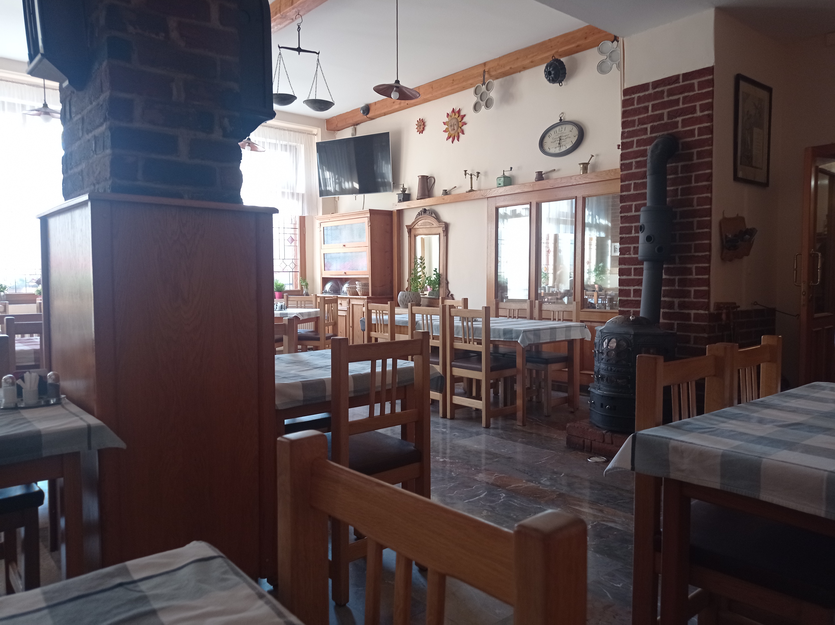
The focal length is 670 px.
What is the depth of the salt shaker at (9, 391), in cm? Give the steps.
Edges: (9, 374), (9, 407)
Physical span: about 9.9 cm
Span in pixels = 407 - 374 = 33 px
Depth = focal length * physical span / span in pixels = 670 * 9.9 / 33 = 201.0 cm
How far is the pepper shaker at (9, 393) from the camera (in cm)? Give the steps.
Edges: (9, 374), (9, 407)
Physical span: about 9.9 cm
Span in pixels = 407 - 374 = 33 px
Depth = focal length * physical span / span in pixels = 670 * 9.9 / 33 = 201.0 cm
